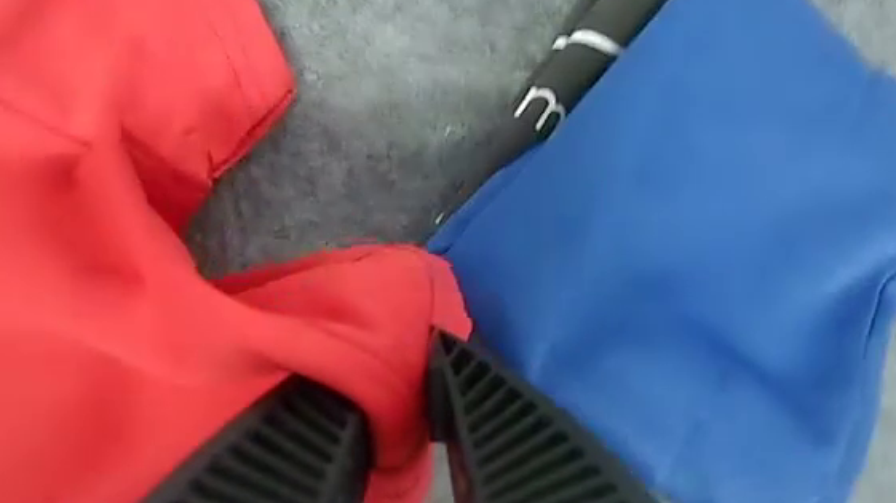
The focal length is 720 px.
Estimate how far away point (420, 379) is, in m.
0.127
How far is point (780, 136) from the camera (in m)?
0.242
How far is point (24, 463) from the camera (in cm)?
16.6
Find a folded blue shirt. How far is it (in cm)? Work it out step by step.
Position in the image: (708, 280)
Opposite edges: (584, 98), (880, 380)
Size in pixels = √((880 - 584)² + (380 - 98)²) = 409 px
Actual size ≈ 13.3 cm
Distance = focal length × actual size / size in pixels = 720 × 13.3 / 409 = 23.4 cm
